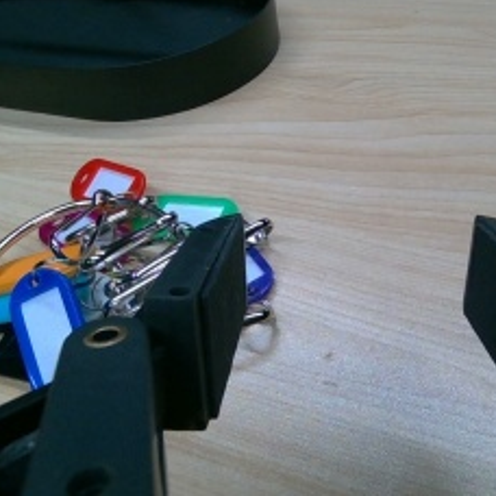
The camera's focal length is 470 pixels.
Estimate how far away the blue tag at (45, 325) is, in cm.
14.7
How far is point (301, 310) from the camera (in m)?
0.16
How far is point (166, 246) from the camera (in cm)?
16.7
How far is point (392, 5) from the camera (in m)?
0.32
